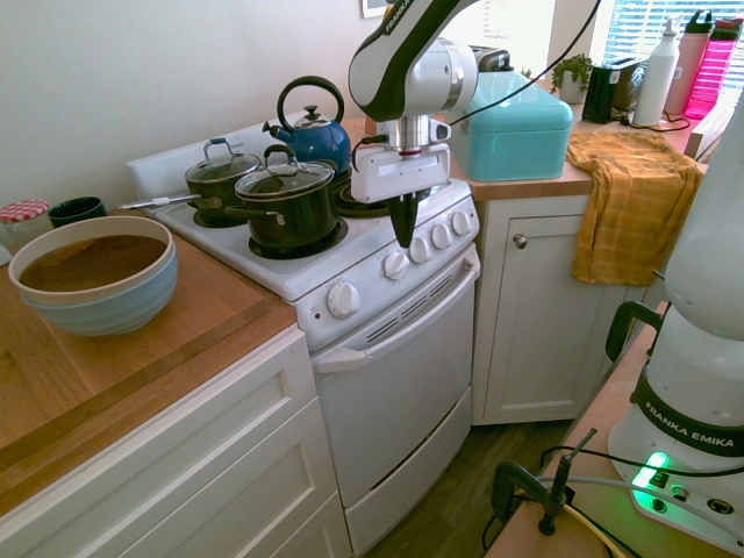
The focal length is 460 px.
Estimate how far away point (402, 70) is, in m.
0.541
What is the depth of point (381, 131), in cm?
71.6
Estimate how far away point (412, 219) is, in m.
0.798
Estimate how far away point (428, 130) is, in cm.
72.0
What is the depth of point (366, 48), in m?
0.562
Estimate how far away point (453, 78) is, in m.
0.598
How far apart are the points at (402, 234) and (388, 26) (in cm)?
34.4
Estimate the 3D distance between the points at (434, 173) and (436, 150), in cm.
3.9
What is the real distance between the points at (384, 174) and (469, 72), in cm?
19.1
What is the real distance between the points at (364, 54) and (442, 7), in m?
0.125
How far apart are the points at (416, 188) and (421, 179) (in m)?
0.017
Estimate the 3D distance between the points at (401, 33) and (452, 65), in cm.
10.6
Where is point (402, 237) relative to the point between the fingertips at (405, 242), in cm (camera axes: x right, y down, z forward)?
-0.6, -0.6, -2.1
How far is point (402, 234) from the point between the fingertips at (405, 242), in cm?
2.8
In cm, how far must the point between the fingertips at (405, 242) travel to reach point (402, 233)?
3.0
